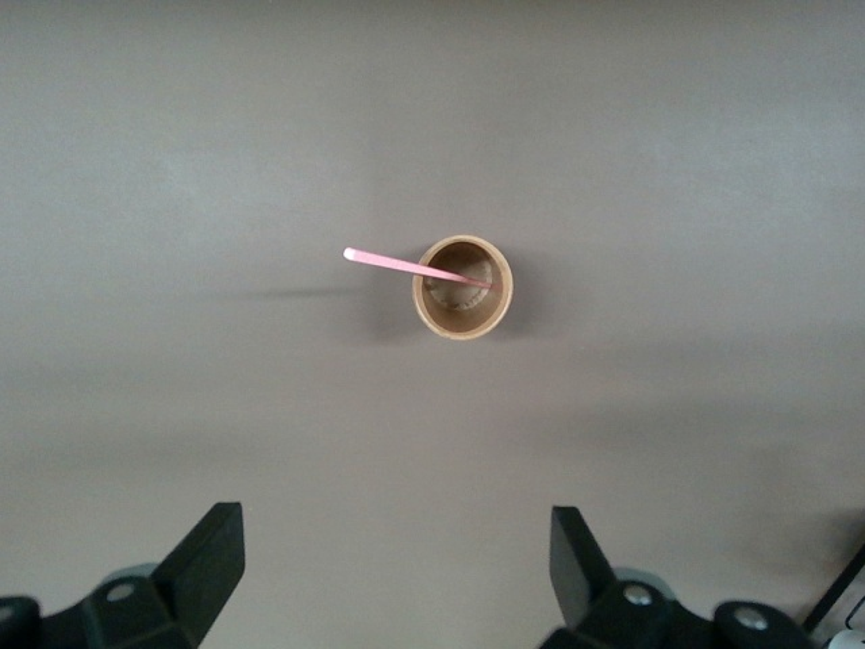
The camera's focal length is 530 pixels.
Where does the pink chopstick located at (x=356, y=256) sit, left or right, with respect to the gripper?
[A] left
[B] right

[A]

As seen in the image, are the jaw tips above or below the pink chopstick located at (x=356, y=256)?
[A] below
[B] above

[A]

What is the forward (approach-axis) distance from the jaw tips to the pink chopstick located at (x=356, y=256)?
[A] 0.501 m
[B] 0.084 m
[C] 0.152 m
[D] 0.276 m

[D]

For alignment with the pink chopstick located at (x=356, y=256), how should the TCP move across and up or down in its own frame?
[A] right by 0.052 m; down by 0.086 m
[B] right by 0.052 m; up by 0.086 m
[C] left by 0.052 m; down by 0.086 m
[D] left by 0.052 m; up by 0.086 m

[D]

